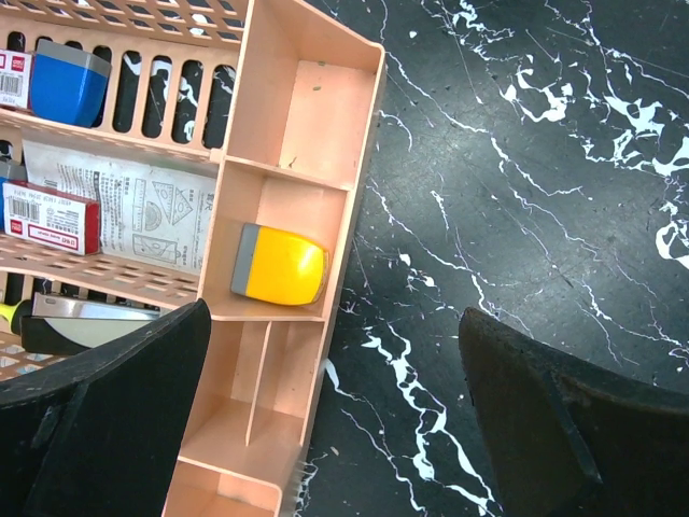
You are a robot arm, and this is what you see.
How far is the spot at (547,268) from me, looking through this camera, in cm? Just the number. 27.2
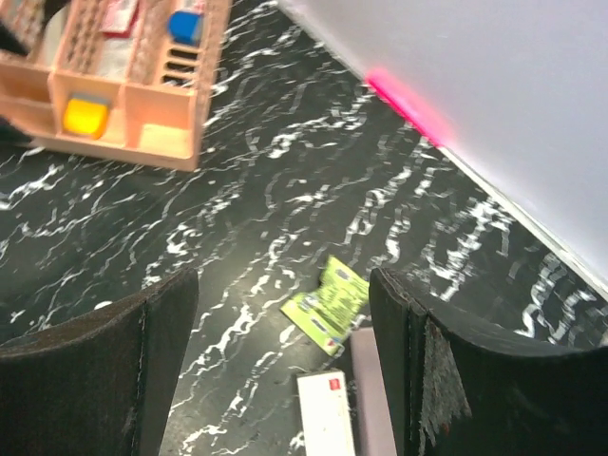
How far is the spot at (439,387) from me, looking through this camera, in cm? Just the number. 8.3
